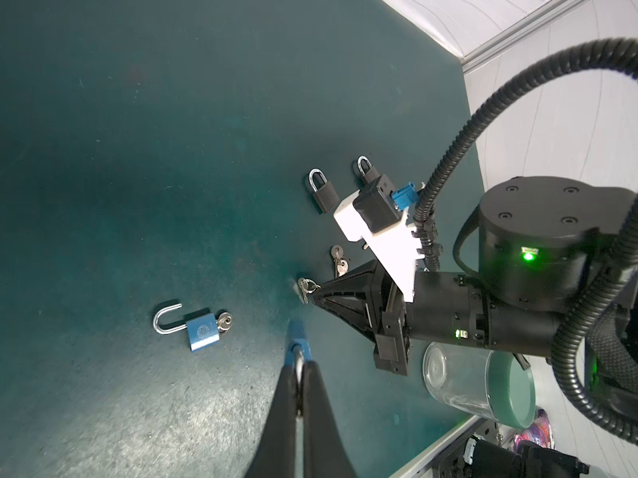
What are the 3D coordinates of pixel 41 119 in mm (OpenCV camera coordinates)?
(-207, -83, 178)

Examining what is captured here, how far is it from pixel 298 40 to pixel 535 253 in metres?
0.360

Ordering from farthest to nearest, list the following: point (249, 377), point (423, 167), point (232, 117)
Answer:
point (423, 167)
point (232, 117)
point (249, 377)

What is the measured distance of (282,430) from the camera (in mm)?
67

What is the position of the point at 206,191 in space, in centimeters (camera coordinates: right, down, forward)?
(-11.0, -4.4, 25.1)

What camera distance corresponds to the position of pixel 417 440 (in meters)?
0.397

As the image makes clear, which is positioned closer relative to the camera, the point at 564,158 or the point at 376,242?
the point at 376,242

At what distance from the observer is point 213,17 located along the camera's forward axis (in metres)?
0.279

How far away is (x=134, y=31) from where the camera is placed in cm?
22.6

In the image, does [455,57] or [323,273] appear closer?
[323,273]

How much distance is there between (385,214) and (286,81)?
234 mm

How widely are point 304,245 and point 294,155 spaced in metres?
0.104

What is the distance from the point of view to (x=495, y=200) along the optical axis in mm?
184

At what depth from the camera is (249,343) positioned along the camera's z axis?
260 mm

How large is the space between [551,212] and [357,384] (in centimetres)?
26.8

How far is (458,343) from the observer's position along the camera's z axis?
22.3 cm

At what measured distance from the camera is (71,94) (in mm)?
191
